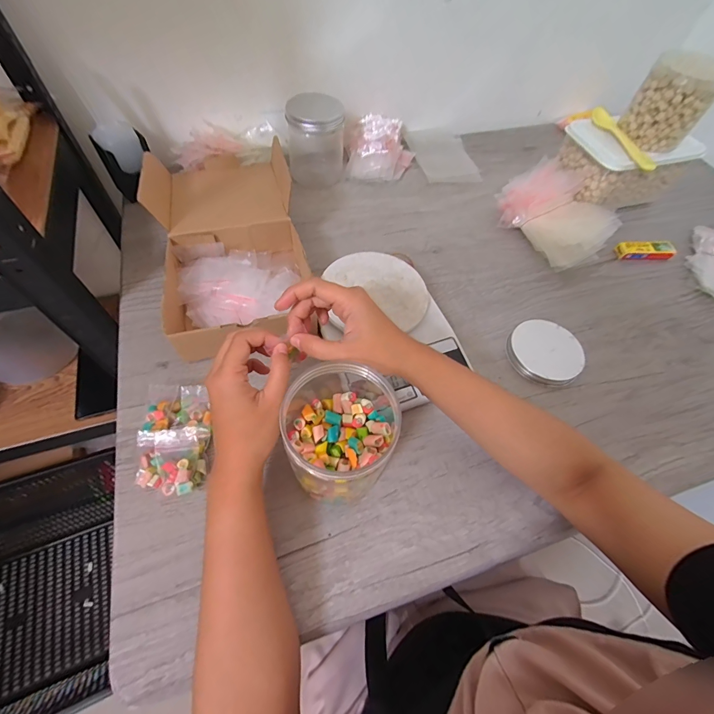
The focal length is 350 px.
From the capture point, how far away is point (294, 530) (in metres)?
0.340

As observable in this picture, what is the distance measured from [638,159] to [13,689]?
5.433 ft

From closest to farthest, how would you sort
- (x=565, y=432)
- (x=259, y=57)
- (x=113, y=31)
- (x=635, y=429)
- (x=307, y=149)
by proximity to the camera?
(x=565, y=432) < (x=635, y=429) < (x=113, y=31) < (x=259, y=57) < (x=307, y=149)

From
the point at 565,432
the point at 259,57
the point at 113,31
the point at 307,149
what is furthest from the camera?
the point at 307,149

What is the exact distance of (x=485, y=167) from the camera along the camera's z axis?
652 mm

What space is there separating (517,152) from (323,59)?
1.298ft

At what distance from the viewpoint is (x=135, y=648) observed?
280mm

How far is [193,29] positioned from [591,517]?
0.756 metres

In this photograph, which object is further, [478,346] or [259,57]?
[259,57]

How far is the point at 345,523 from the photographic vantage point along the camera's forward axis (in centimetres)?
33.8

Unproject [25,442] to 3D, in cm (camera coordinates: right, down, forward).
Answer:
(-58.2, 14.9, 61.4)

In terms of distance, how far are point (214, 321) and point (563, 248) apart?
0.500 metres

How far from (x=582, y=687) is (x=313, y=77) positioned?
29.85 inches

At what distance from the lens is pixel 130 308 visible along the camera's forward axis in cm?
45.3

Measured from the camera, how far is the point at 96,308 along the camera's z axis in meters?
0.454

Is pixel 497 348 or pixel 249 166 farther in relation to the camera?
pixel 249 166

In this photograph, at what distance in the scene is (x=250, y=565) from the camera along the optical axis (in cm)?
25.9

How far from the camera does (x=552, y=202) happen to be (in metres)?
0.527

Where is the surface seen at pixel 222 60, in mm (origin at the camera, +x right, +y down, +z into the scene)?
(-203, -449, 526)

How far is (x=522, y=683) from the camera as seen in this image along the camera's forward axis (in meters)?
0.234

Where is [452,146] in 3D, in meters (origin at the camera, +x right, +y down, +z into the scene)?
(0.185, -0.411, 0.687)

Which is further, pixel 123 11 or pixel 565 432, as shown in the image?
pixel 123 11

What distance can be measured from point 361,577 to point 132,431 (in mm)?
270
